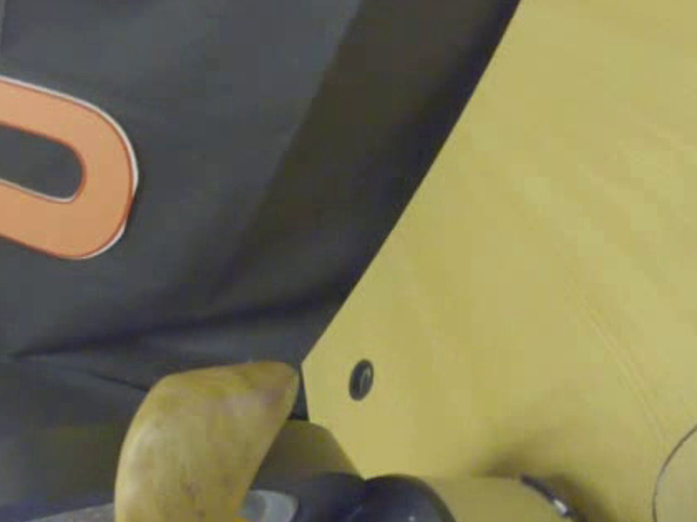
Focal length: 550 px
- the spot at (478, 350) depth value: 0.53 metres
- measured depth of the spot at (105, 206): 0.70 metres
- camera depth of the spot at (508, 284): 0.52 metres
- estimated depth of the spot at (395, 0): 0.55 metres
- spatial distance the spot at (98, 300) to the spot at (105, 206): 0.21 metres
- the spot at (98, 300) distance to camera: 0.81 metres
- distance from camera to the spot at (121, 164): 0.66 metres
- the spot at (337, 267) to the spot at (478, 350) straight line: 0.36 metres
